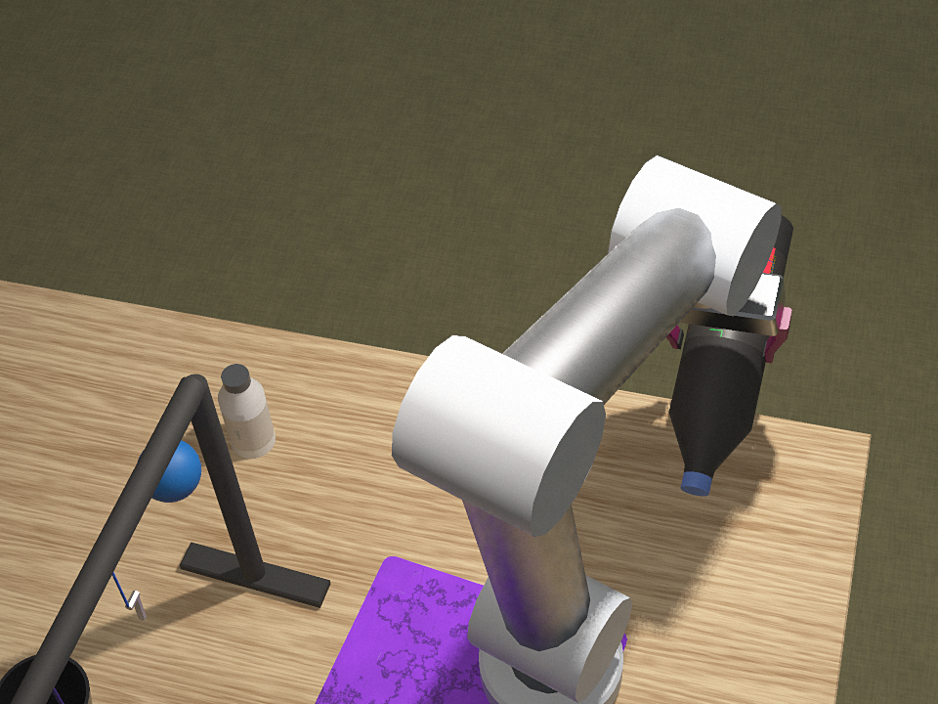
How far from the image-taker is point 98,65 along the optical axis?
10.573 ft

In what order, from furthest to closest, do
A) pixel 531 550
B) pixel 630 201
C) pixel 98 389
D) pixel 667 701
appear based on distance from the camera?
pixel 98 389 > pixel 667 701 > pixel 630 201 > pixel 531 550

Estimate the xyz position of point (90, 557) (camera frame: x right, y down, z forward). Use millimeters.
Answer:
(-309, 168, 1330)

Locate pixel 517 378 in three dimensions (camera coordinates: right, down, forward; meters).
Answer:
(0.035, 0.019, 1.167)

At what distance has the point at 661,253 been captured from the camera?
1.362 metres

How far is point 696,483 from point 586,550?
142mm

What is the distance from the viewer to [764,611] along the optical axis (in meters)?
1.668

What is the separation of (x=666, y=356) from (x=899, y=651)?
626mm

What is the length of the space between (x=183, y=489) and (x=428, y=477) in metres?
0.314

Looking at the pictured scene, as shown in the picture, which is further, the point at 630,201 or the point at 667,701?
the point at 667,701

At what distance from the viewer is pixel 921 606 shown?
2429mm

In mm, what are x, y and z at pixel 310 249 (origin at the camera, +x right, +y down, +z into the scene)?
(-284, -182, 2908)

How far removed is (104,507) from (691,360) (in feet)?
2.158

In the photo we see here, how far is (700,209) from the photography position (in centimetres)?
142.4

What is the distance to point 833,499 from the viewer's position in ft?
5.719

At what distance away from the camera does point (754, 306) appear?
1.558m

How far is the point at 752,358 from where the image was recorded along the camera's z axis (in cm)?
169.2

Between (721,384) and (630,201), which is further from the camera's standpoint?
(721,384)

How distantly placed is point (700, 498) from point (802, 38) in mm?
1656

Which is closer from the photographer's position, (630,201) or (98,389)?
(630,201)

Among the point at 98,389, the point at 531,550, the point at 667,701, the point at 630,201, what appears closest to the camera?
the point at 531,550

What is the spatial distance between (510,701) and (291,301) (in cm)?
137.2

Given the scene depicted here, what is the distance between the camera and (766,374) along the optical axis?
2.696 meters
